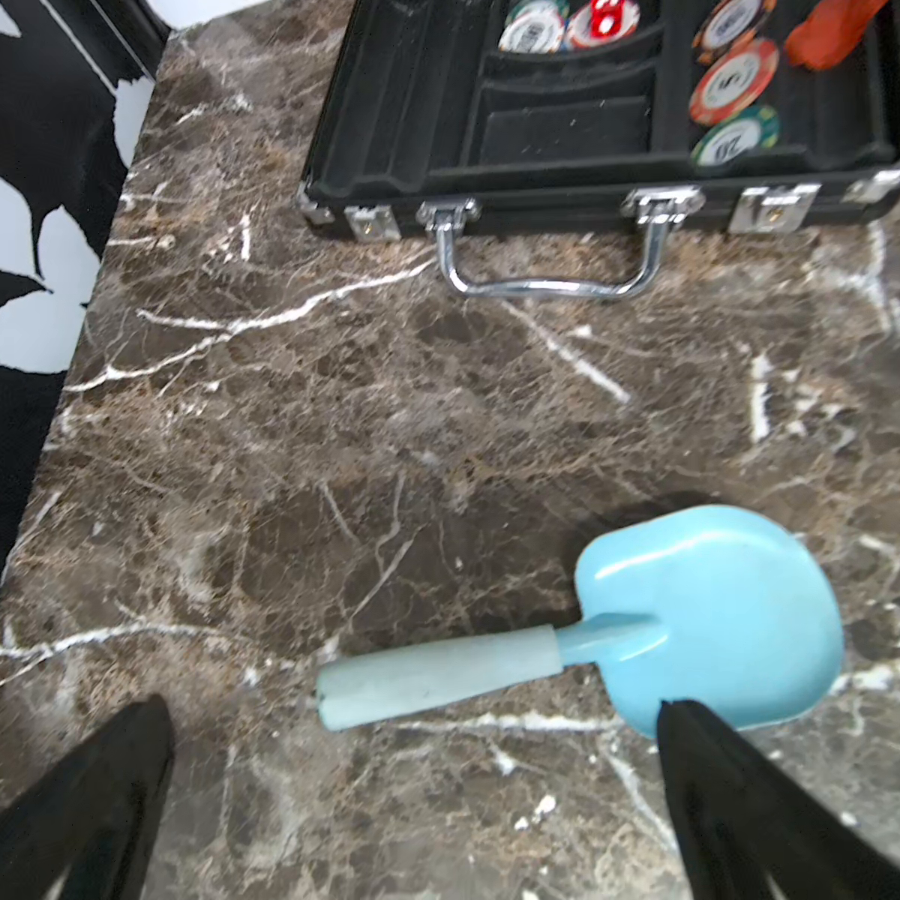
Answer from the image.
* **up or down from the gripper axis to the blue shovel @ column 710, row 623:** down
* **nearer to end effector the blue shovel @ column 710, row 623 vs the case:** the blue shovel
